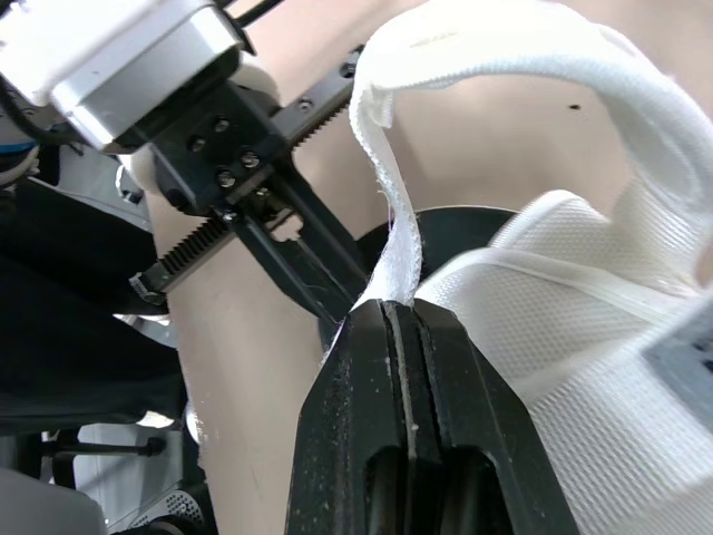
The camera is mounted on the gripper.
The camera sees pixel x=227, y=304 at a depth of 0.244 metres.
The estimated depth of pixel x=379, y=118 from the camera is 0.091 metres.
The distance from the camera to pixel x=189, y=164 comes out to 0.133 metres.
Comparing pixel x=508, y=140 and pixel x=657, y=430, the smaller distance from the camera belongs to pixel x=657, y=430.
